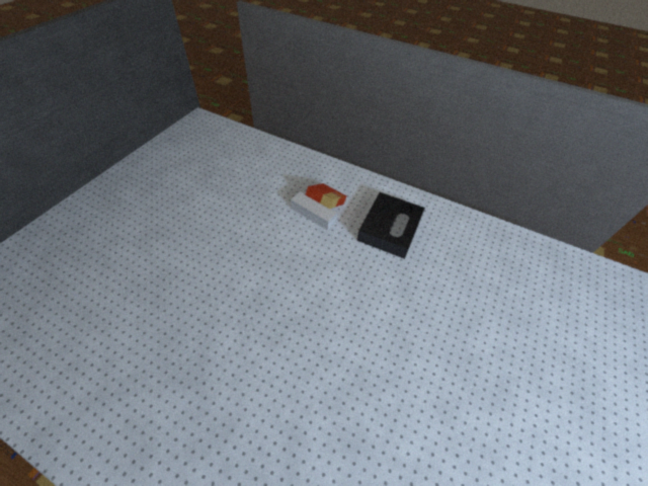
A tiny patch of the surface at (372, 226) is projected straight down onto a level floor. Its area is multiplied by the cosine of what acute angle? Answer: about 0 deg
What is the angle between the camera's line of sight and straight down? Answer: about 38 deg
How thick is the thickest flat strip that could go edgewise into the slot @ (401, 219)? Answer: about 3 cm
